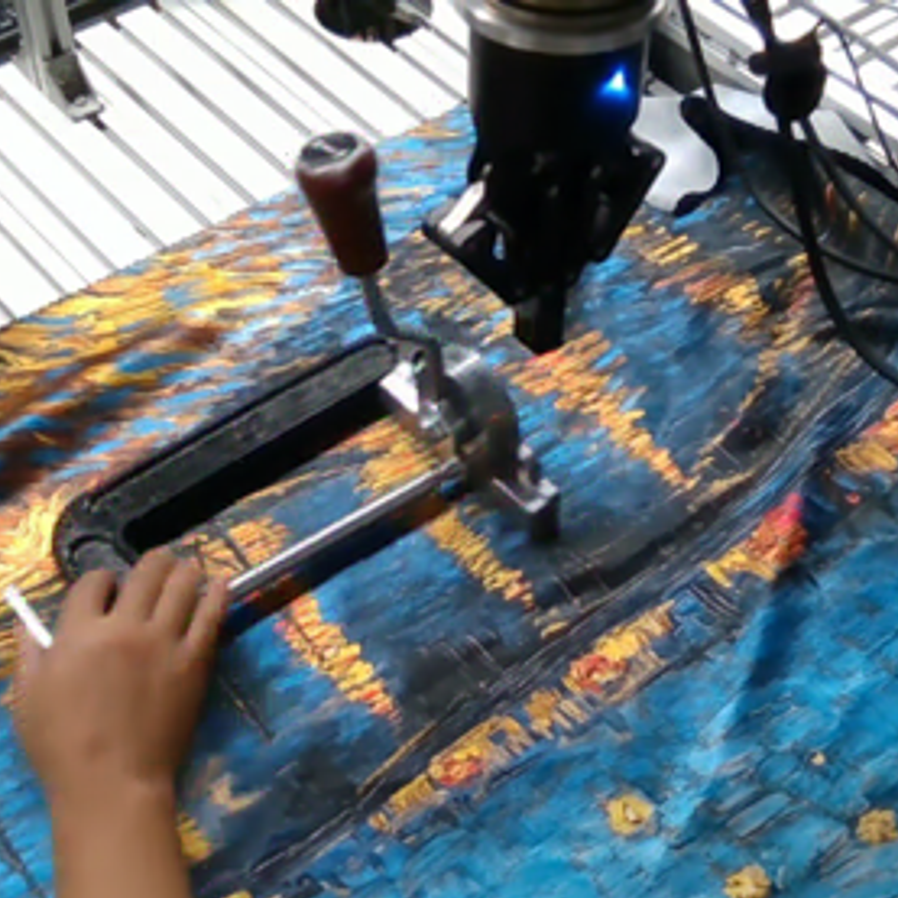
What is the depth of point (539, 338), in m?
0.73
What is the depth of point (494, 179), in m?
0.65
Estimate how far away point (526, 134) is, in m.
0.63
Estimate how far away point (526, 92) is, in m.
0.61
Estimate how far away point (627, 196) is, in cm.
70.3
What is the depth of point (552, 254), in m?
0.69
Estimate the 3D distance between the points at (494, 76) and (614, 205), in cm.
10.9
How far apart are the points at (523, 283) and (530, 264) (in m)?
0.01
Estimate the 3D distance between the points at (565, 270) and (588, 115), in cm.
9.9
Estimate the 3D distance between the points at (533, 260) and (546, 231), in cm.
2.0
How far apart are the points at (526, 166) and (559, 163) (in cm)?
1.9
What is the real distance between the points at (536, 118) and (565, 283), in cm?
11.4
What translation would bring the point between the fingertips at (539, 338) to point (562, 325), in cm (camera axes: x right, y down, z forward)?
1.1, -0.4, -1.3
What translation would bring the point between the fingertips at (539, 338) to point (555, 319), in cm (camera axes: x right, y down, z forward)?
0.7, -0.6, -1.9
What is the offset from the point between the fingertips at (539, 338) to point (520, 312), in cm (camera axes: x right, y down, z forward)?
-1.0, -0.9, -2.2
